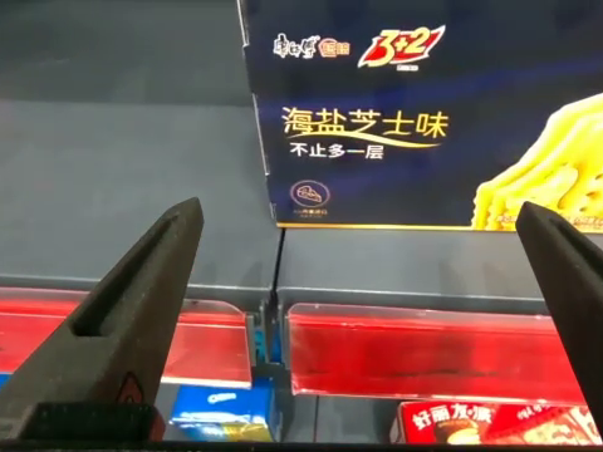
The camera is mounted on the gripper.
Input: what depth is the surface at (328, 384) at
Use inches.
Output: 7.1 inches
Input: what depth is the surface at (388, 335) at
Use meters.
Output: 0.167 meters
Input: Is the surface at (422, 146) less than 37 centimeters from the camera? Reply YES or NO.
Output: YES
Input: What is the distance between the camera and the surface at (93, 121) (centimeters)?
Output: 25.6 centimeters
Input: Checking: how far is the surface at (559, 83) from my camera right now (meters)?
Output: 0.128 meters
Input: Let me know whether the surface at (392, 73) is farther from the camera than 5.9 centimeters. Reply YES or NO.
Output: YES
